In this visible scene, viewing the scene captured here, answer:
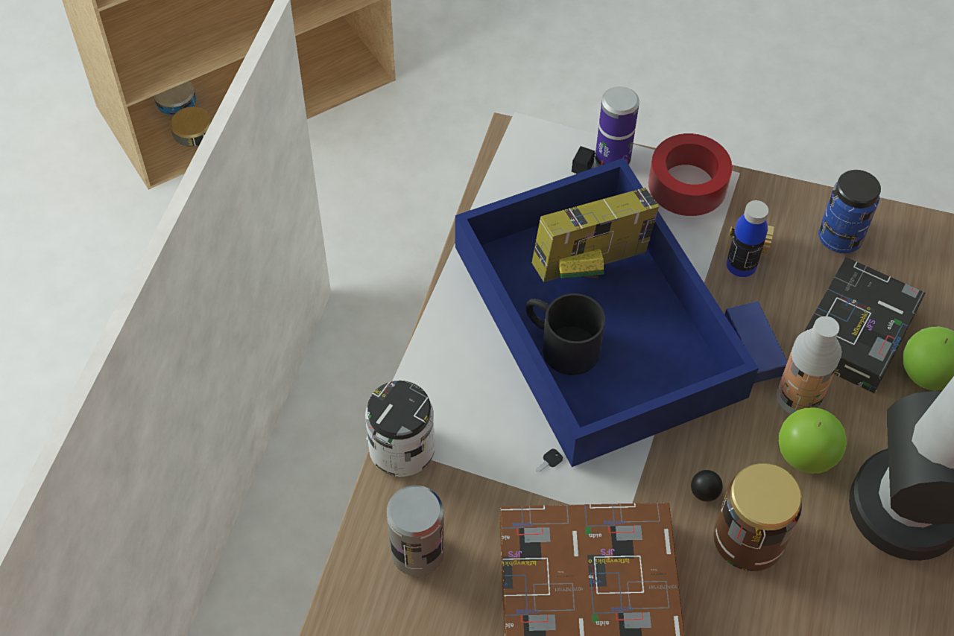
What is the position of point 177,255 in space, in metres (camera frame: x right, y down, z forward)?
(-0.400, -0.083, 1.877)

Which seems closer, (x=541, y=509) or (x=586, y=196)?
(x=541, y=509)

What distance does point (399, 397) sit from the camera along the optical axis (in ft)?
5.665

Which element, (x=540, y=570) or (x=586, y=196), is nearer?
(x=540, y=570)

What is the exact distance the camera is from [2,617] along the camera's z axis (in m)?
1.611

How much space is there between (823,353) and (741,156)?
1.239m

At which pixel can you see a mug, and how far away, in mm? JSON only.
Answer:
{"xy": [570, 326], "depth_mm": 1909}

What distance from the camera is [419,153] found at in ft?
9.527

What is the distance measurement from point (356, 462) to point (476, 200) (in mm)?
671

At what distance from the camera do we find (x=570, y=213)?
185.7 cm

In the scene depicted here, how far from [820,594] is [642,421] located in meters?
0.300

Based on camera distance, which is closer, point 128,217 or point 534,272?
point 534,272

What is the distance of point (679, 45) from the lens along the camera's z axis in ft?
10.097

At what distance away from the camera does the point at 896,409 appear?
5.470ft

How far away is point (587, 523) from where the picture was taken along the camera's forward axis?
1696 millimetres

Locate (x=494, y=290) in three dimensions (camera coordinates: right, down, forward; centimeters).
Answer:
(2.3, -3.6, 186.3)

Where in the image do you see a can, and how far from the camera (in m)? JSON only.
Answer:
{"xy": [616, 125], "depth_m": 1.977}

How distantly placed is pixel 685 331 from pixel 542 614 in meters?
0.476

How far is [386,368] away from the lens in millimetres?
2616
